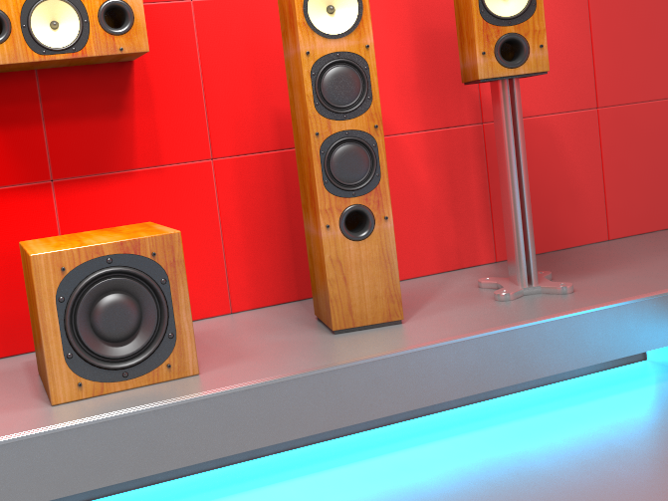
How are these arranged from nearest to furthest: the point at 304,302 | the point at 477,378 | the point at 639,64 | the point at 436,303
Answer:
the point at 477,378 → the point at 436,303 → the point at 304,302 → the point at 639,64

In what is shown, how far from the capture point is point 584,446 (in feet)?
7.06

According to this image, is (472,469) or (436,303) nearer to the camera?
(472,469)

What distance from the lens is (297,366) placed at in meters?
2.16

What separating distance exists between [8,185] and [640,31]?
2.37 metres

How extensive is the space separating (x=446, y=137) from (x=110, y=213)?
1.20 meters

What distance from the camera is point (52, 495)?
1.88 m

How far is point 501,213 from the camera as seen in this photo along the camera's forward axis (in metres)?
3.21

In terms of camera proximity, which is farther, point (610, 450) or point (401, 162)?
point (401, 162)

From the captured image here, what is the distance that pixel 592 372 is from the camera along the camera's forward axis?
2.69 m

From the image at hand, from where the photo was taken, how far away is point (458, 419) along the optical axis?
2.41 metres

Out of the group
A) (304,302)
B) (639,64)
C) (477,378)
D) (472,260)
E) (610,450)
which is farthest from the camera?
(639,64)

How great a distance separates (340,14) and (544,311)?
3.18 feet

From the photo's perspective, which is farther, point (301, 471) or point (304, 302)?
point (304, 302)

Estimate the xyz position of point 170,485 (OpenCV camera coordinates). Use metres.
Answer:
(-0.40, 0.57, 2.16)

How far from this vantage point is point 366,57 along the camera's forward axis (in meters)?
2.35

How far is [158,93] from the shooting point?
8.77ft

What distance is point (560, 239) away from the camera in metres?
3.33

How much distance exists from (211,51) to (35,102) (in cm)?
57

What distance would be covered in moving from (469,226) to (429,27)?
2.33 ft

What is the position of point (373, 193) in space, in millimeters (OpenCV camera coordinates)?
(107, -155, 2405)

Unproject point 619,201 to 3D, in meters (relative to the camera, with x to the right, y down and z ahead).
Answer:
(1.08, -0.19, 3.42)

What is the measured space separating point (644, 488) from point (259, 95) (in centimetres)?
160
